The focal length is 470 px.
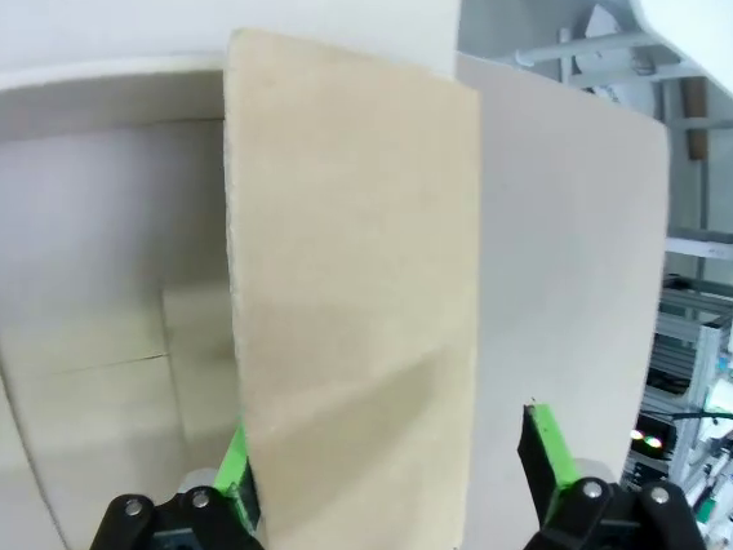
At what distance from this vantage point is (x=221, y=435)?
0.844 feet

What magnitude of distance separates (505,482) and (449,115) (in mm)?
372

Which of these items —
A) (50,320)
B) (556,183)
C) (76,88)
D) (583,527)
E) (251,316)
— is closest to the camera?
(583,527)

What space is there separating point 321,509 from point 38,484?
0.655ft

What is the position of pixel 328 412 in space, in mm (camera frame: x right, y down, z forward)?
(-11, 39, 128)

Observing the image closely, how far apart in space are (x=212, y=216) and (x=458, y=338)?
144 mm

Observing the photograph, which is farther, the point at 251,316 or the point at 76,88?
the point at 76,88

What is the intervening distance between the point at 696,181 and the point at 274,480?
107.36 inches

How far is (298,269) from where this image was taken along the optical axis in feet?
0.376

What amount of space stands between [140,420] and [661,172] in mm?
584

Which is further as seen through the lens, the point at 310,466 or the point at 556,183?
the point at 556,183

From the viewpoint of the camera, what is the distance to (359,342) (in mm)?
134

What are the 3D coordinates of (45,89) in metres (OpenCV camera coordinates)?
(-0.108, -0.062, 0.121)

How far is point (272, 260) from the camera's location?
0.358 ft

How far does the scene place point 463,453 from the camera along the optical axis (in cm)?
20.6

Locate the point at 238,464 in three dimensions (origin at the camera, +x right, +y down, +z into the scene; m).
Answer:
(-0.033, 0.049, 0.110)

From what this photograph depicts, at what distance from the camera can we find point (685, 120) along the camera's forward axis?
1.904 m

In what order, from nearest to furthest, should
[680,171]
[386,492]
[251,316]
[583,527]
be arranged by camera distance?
[583,527] → [251,316] → [386,492] → [680,171]

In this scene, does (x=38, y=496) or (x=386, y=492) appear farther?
(x=38, y=496)

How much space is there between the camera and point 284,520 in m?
0.118

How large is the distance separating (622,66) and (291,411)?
1835mm

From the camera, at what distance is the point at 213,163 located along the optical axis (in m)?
0.233

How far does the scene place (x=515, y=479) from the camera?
414 mm
